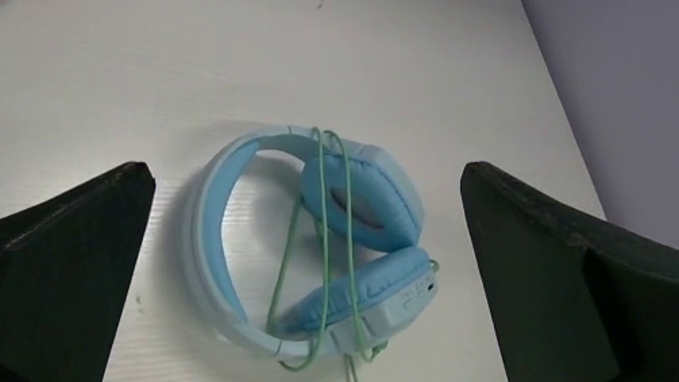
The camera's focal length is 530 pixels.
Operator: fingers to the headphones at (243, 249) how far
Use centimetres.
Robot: 30.2 cm
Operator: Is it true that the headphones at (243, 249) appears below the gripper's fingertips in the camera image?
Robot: yes
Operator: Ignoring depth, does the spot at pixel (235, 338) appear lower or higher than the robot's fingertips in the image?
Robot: lower
